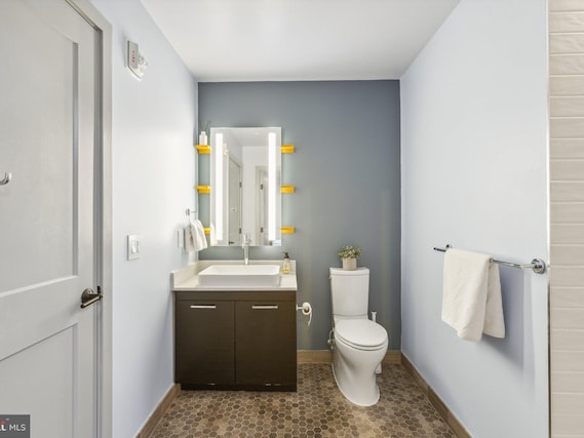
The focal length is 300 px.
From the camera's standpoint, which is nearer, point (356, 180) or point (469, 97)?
point (469, 97)

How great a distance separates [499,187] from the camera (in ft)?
4.61

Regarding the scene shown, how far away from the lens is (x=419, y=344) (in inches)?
90.7

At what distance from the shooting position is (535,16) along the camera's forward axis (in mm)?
1171

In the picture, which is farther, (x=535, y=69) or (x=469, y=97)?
(x=469, y=97)

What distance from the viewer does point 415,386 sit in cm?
226

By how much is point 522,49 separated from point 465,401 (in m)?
1.74

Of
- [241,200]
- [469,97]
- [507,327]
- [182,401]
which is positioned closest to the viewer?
[507,327]

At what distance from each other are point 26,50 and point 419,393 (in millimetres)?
2775

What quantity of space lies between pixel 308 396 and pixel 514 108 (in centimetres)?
206

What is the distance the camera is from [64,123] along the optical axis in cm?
110

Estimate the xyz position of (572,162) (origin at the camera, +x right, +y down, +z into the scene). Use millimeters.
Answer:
(1034, -208, 1131)

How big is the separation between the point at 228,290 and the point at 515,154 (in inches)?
70.6

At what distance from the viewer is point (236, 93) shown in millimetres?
2647

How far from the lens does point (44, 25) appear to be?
101 centimetres

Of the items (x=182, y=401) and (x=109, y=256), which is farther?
(x=182, y=401)

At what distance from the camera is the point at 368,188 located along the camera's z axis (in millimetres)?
2679

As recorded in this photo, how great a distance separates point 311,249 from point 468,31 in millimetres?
1818

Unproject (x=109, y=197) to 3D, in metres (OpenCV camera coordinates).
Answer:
(-0.81, -0.10, 1.33)

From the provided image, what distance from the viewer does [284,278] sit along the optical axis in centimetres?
242

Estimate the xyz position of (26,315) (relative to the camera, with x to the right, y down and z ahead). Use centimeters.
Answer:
(-84, 30, 94)

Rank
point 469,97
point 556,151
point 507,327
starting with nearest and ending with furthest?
point 556,151
point 507,327
point 469,97

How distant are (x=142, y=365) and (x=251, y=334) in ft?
2.32
